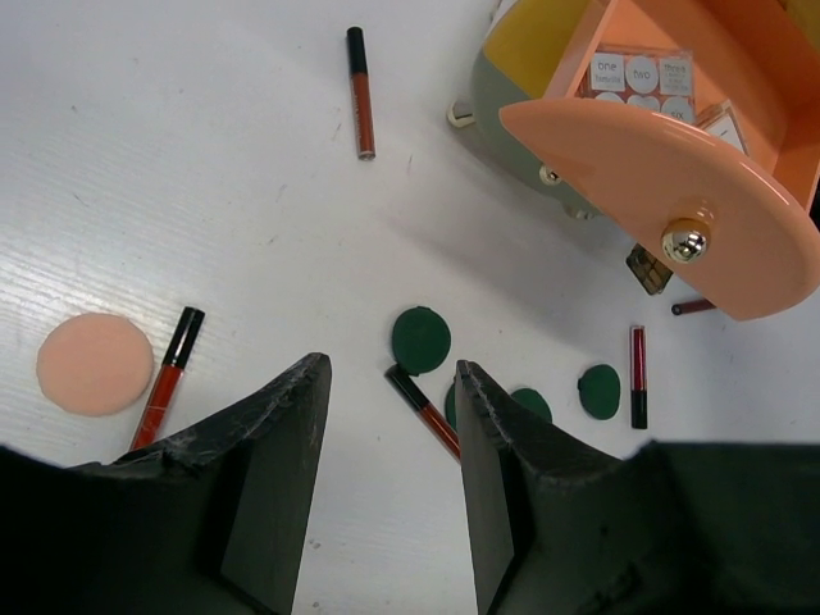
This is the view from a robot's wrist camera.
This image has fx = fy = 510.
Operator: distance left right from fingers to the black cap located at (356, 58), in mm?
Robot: Left by 38 mm.
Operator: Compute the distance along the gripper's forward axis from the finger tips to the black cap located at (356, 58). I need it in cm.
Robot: Around 32 cm.
